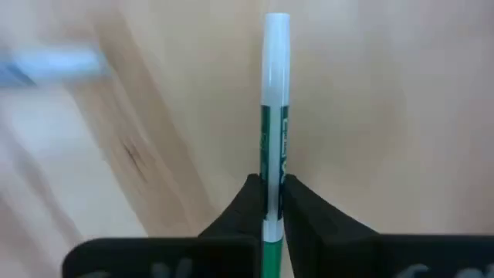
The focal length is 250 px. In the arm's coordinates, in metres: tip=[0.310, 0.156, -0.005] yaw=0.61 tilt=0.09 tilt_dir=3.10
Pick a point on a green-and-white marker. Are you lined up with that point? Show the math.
Green-and-white marker: at (275, 96)
Where the gripper would land: (271, 175)
Error right in the image ≈ -0.001 m
Error up in the image ≈ 0.039 m
Image right, in the arm's axes = (cos(yaw), sin(yaw)) = (cos(0.61), sin(0.61)) = (0.820, 0.573)
Image up, in the arm's axes = (-sin(yaw), cos(yaw)) = (-0.573, 0.820)
Move = error right * image right + error up * image up = -0.001 * (0.820, 0.573) + 0.039 * (-0.573, 0.820) = (-0.023, 0.031) m
New position = tip + move = (0.310, 0.156) + (-0.023, 0.031) = (0.287, 0.187) m
Length of the move = sqrt((-0.023)^2 + 0.031^2) = 0.039 m
Lined up (within 0.02 m)? 0.039 >= 0.02, so no
